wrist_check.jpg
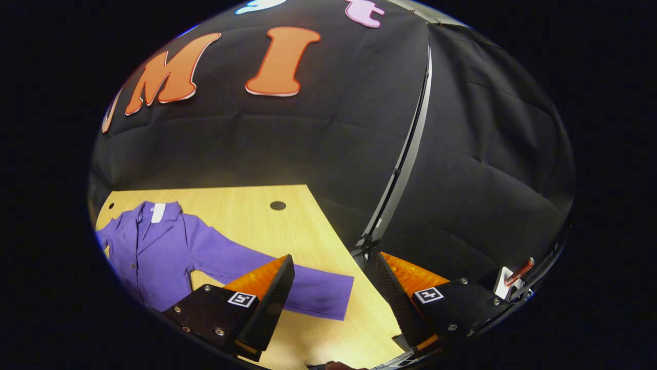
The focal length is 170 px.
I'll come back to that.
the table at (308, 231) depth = 0.445 m
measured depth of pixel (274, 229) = 0.422 m
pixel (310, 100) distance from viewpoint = 0.432 m
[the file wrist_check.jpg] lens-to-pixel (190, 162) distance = 0.410 m
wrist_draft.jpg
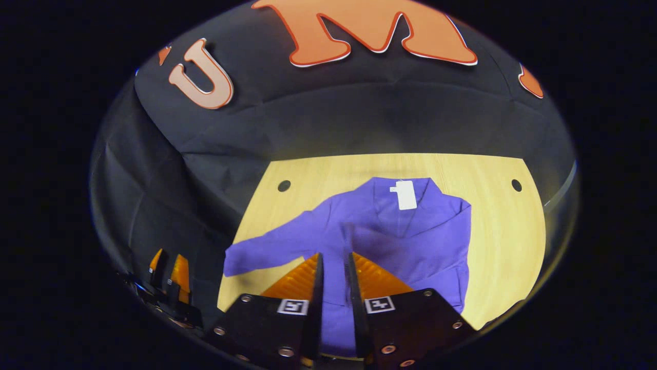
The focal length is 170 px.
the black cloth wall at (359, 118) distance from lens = 0.378 m
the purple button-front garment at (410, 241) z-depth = 0.326 m
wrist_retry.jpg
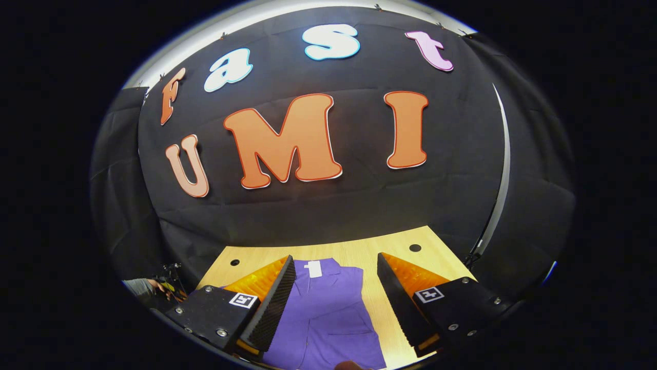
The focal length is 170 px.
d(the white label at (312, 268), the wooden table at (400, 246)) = 0.384 m
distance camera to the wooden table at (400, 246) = 0.635 m
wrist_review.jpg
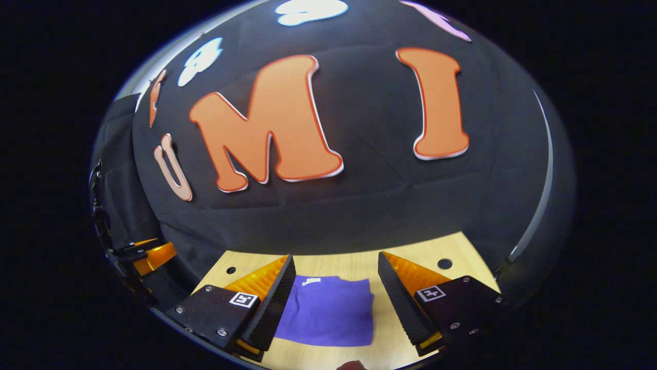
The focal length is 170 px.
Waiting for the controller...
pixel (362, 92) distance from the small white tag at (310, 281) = 0.587 m
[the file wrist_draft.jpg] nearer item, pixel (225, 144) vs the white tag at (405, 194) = the white tag at (405, 194)
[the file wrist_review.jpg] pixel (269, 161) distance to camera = 0.340 m
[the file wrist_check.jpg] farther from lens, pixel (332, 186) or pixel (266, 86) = pixel (332, 186)
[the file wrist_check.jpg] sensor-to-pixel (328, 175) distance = 0.658 m
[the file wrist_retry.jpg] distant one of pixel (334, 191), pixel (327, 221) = pixel (327, 221)
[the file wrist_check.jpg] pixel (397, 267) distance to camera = 0.105 m
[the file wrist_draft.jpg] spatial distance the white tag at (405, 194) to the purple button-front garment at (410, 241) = 0.149 m
